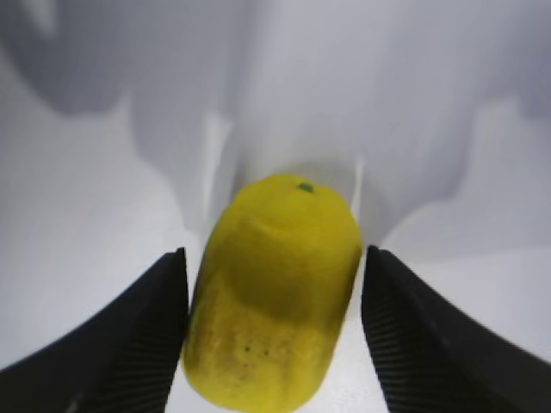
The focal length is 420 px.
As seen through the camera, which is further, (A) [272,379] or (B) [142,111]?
(B) [142,111]

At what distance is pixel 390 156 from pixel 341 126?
18mm

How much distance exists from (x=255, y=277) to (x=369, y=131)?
60 mm

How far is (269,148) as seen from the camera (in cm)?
13.8

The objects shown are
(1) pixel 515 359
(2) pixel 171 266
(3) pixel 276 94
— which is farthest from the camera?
(3) pixel 276 94

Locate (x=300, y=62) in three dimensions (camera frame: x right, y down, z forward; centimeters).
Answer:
(0.7, -4.0, 13.1)

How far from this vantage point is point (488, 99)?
126 millimetres

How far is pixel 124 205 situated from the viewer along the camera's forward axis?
14.8 cm

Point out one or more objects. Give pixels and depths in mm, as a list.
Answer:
- yellow lemon (271, 293): 106 mm

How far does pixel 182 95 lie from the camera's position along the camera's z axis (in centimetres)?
13.8

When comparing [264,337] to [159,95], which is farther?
[159,95]

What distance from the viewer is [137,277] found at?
154mm

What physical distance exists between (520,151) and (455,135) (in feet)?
0.063

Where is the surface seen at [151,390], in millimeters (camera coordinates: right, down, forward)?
(-27, 42, 90)

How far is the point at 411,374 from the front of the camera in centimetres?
8.5

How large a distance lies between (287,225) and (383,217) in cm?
4.5

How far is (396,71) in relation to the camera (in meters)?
0.128

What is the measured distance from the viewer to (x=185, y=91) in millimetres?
137
